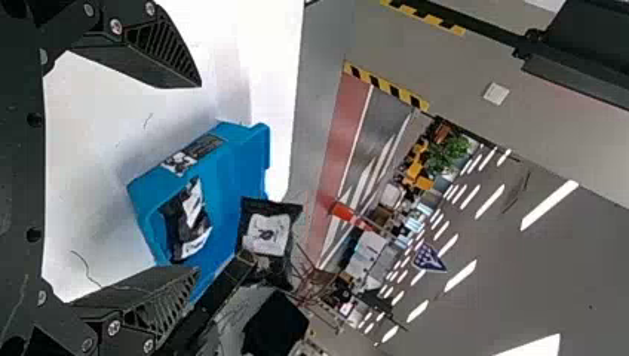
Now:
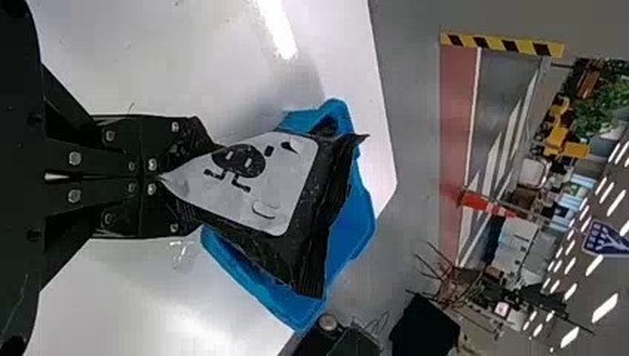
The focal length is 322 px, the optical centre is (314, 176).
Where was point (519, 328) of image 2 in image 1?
[356, 326]
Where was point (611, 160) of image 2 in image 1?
[445, 197]
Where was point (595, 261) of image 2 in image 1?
[419, 274]
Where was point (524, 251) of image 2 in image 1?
[372, 261]
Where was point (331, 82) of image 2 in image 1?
[258, 103]
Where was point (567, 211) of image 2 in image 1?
[409, 232]
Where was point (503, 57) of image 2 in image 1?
[388, 96]
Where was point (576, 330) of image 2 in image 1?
[396, 328]
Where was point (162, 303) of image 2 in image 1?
[71, 268]
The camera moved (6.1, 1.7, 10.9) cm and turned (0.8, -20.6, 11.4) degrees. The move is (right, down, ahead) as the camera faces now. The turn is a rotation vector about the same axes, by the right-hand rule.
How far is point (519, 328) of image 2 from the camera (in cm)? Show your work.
In image 1: (356, 326)
Lens distortion: small
Corrected for the turn = (356, 326) rotated by (-0.8, 20.6, -11.4) degrees = (522, 328)
Shift in x = 522 - 519 = 3 px, too small to triangulate
Depth ≈ 607.4 cm
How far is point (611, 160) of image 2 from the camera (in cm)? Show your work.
In image 1: (445, 197)
Lens distortion: small
Corrected for the turn = (445, 197) rotated by (-0.8, 20.6, -11.4) degrees = (614, 161)
Shift in x = 614 - 611 = 3 px, too small to triangulate
Depth ≈ 710.0 cm
